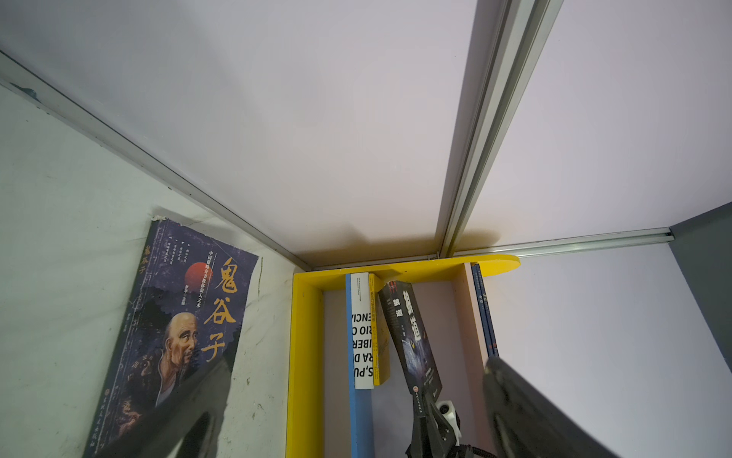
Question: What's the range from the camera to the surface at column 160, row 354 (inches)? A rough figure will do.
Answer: about 11 inches

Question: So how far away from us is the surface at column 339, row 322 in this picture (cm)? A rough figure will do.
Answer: about 77 centimetres

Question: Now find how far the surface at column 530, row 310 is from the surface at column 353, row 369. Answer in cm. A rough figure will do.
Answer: about 50 centimetres

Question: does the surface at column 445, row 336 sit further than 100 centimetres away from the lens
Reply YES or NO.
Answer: NO

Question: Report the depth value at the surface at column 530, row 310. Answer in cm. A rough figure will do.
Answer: about 68 centimetres

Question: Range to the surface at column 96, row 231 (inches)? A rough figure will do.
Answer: about 9 inches

